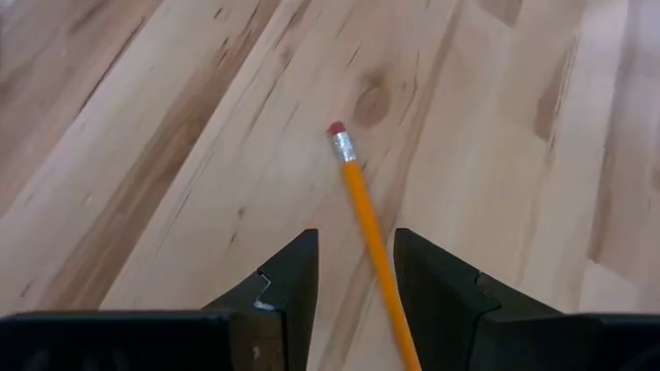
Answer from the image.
Along the viewing direction, how far away is the spot at pixel (240, 66)? Use cm. Roughly is fine. Return JSON.
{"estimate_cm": 16}
I'm trying to figure out if the spot at pixel (350, 246) or the spot at pixel (568, 168) is closer to the camera. Which? Return JSON.
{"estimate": "spot at pixel (350, 246)"}
Given the spot at pixel (482, 299) and the spot at pixel (62, 245), return the one closer to the camera. Return JSON.
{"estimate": "spot at pixel (482, 299)"}
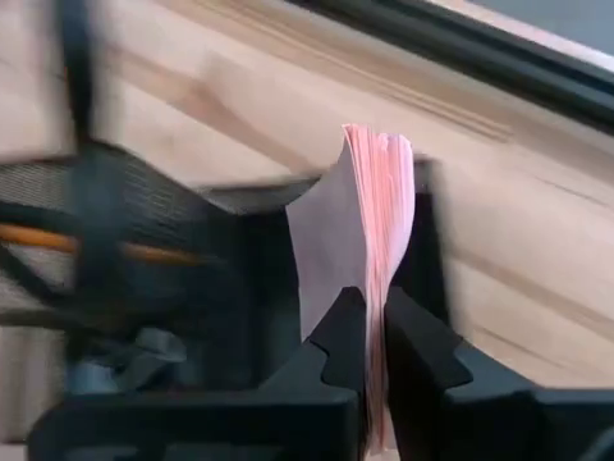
Along the viewing direction, how far away is the spot at pixel (509, 156)? Use cm. Roughly is fine. Return JSON.
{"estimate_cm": 21}
